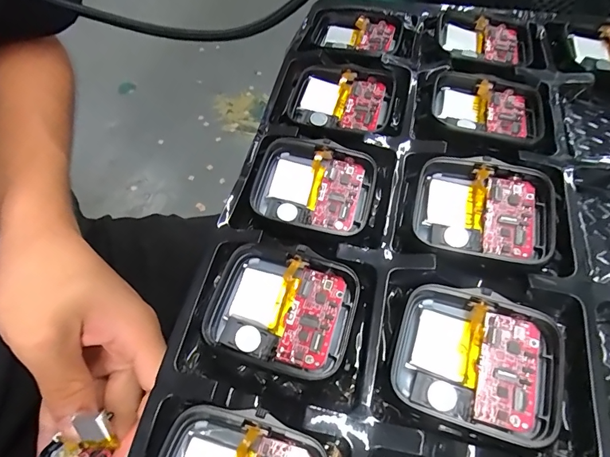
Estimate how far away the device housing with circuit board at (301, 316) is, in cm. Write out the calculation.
Opposite edges: (216, 287), (351, 328)
Real span ≈ 4.3 cm
Span in the image = √((351 − 216)² + (328 − 287)²) = 141 px
Focal length ≈ 400 px
Distance from the camera = focal length × real span ÷ span in the image = 400 × 4.3 ÷ 141 = 12.2 cm
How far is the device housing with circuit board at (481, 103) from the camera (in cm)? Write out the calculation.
Opposite edges: (432, 95), (544, 119)
Real span ≈ 4.6 cm
Span in the image = √((544 − 432)² + (119 − 95)²) = 115 px
Distance from the camera = focal length × real span ÷ span in the image = 400 × 4.6 ÷ 115 = 16.0 cm
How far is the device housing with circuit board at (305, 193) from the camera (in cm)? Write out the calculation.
Opposite edges: (255, 177), (371, 204)
Real span ≈ 4.4 cm
Span in the image = √((371 − 255)² + (204 − 177)²) = 119 px
Distance from the camera = focal length × real span ÷ span in the image = 400 × 4.4 ÷ 119 = 14.8 cm
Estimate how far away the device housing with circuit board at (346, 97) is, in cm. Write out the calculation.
Opposite edges: (290, 101), (389, 115)
Real span ≈ 4.3 cm
Span in the image = √((389 − 290)² + (115 − 101)²) = 100 px
Distance from the camera = focal length × real span ÷ span in the image = 400 × 4.3 ÷ 100 = 17.2 cm
